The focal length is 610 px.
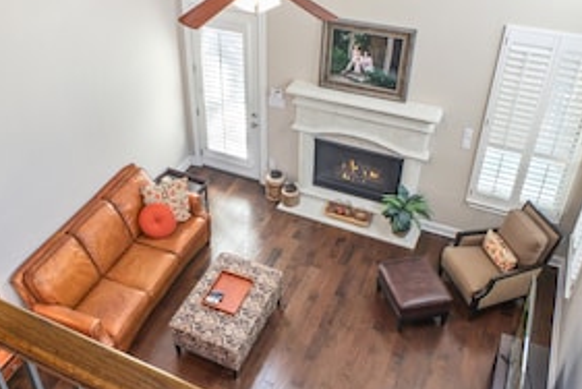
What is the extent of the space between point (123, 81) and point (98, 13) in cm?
85

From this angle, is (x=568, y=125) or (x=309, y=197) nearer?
(x=568, y=125)

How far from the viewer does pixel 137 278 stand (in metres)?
5.91

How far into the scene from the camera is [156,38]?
21.7 feet

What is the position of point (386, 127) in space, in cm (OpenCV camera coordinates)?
(96, -72, 648)

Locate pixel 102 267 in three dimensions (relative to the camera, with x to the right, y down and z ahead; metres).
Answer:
(-1.89, 0.72, 5.95)

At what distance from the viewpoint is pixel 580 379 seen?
4303mm

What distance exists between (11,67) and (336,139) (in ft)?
11.6

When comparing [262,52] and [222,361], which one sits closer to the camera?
[222,361]

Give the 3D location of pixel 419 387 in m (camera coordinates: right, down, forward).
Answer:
(1.05, 1.62, 5.53)

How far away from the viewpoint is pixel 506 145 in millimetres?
6193

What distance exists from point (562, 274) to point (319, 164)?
2.69m

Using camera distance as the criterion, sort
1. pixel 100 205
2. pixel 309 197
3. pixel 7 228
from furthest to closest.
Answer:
pixel 309 197
pixel 100 205
pixel 7 228

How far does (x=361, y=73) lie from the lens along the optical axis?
20.9ft

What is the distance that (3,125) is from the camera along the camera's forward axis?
15.7 ft

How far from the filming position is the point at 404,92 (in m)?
6.26

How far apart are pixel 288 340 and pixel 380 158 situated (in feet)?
7.37

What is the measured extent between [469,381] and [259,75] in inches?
145

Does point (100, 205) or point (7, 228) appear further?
point (100, 205)

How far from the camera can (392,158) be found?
6758mm

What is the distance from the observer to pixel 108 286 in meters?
5.81

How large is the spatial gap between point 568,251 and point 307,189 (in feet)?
9.07

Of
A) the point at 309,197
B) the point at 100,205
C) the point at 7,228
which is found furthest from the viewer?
the point at 309,197
